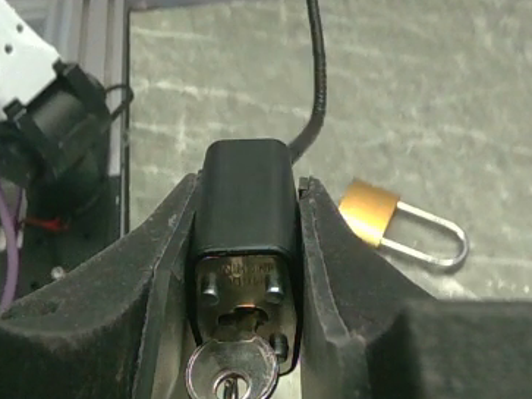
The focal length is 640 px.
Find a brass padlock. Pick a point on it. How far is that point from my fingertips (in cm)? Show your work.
Where the fingertips would meet: at (255, 191), depth: about 14.9 cm
Brass padlock: at (370, 206), depth: about 55.3 cm
Forward = object depth - fingertip depth = 55.3 - 14.9 = 40.4 cm
Right of the fingertips: about 8.4 cm
Down from the fingertips: about 6.3 cm
Straight-line distance = sqrt(forward^2 + right^2 + down^2) = sqrt(40.4^2 + 8.4^2 + 6.3^2) = 41.7 cm
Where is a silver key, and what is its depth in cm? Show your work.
Pixel: (239, 360)
Edges: (187, 382), (277, 372)
Size in the image = sqrt((277 - 187)^2 + (382 - 372)^2) = 91 px
Actual size: about 1.5 cm
Depth = focal length * actual size / size in the image = 640 * 1.5 / 91 = 10.5 cm
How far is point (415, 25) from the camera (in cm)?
73.4
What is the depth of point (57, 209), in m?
0.542
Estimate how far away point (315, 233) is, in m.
0.105
